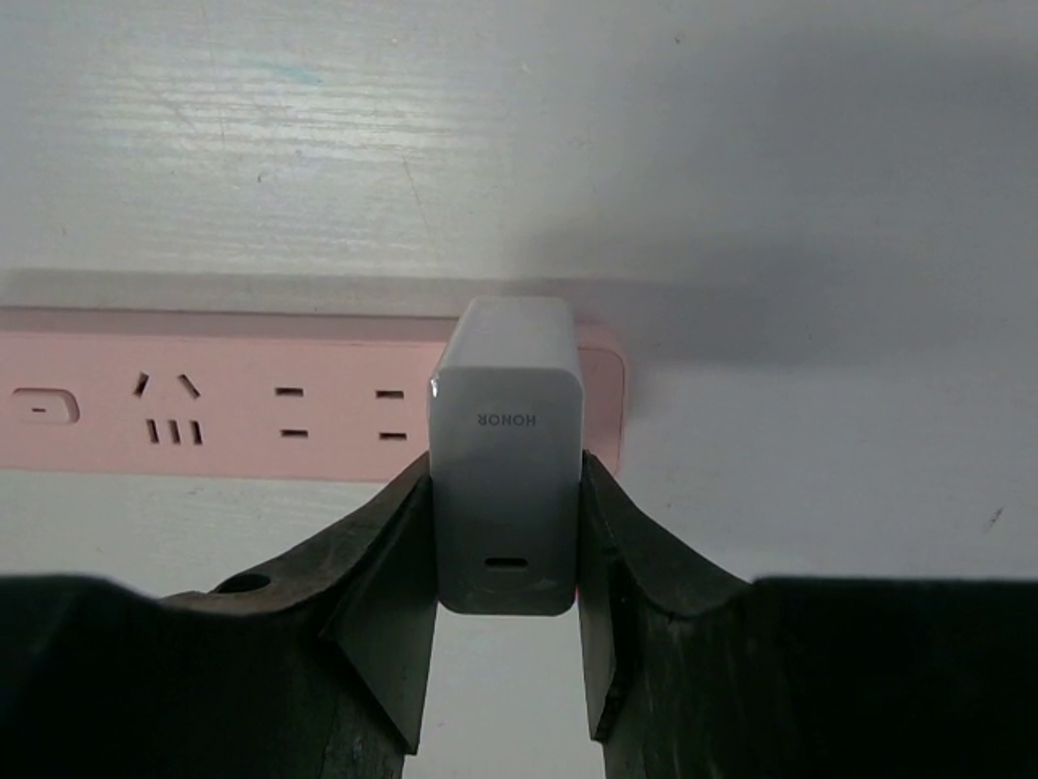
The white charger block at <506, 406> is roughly 3 centimetres across.
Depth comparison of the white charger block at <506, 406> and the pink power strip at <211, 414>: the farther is the pink power strip.
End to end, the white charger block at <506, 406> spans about 7 centimetres.
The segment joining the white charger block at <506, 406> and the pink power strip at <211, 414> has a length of 10 centimetres.
